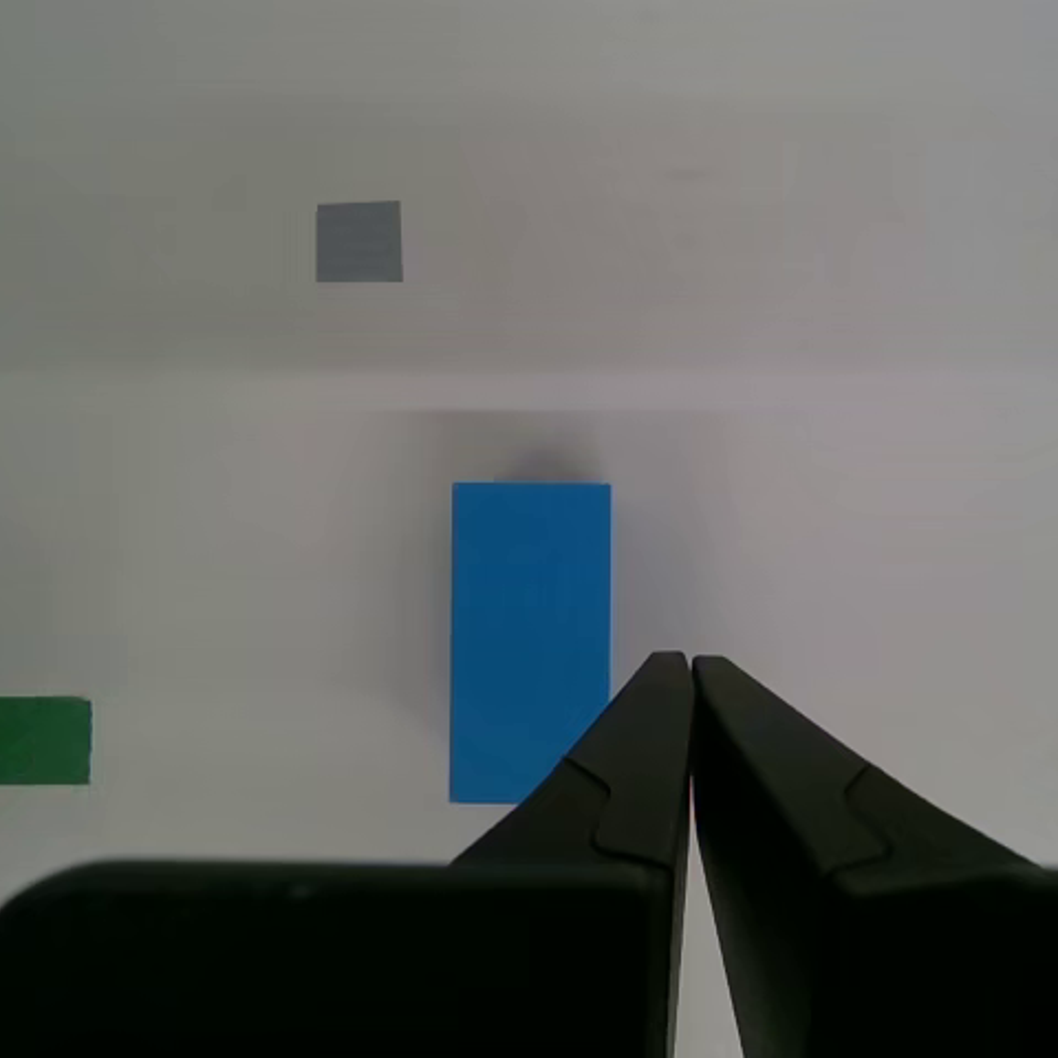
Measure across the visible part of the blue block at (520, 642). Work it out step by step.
Real span: about 3.9 cm
Opposite edges: (454, 642), (610, 644)
Apparent span = sqrt((610 - 454)^2 + (644 - 642)^2) = 156 px
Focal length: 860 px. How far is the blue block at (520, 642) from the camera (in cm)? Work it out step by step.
Depth = focal length * real span / apparent span = 860 * 3.9 / 156 = 21.5 cm
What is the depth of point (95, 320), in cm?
25.4
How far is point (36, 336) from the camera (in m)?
0.254
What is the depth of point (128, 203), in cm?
25.5
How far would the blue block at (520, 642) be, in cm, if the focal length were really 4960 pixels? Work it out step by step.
Depth = focal length * real span / apparent span = 4960 * 3.9 / 156 = 124.0 cm
